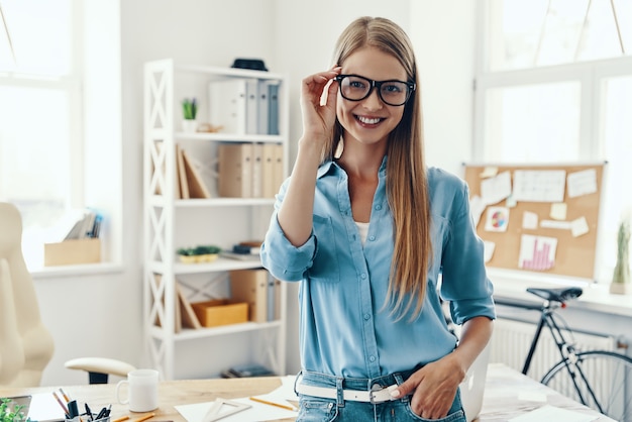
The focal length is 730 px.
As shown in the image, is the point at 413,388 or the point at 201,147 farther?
the point at 201,147

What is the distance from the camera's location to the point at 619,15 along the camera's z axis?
10.9 ft

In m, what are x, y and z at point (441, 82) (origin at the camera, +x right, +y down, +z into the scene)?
(0.63, -0.65, 3.69)

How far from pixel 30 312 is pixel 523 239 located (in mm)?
2229

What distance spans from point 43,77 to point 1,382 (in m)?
1.86

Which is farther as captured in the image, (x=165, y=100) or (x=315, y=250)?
(x=165, y=100)

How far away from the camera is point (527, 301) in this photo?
3162 millimetres

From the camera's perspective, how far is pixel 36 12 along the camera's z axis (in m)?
3.75

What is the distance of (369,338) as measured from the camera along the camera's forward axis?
1194 millimetres

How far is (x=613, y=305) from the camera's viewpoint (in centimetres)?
295

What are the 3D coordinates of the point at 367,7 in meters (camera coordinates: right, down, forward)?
(0.26, -1.01, 3.65)

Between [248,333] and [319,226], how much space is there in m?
3.13

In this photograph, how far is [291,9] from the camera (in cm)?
415

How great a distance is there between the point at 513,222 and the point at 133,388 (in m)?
2.30

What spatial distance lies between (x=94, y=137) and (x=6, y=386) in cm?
169

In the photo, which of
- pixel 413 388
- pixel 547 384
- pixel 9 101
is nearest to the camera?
pixel 413 388

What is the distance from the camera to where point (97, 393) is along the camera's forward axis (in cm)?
193

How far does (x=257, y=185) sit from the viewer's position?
154 inches

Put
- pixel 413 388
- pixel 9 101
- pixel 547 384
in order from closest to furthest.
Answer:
pixel 413 388
pixel 547 384
pixel 9 101

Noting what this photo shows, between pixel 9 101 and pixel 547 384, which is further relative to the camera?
pixel 9 101

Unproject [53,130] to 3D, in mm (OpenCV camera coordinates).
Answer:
(-1377, -420, 3834)

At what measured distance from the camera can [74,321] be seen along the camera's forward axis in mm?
3623

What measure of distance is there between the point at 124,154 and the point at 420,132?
264cm
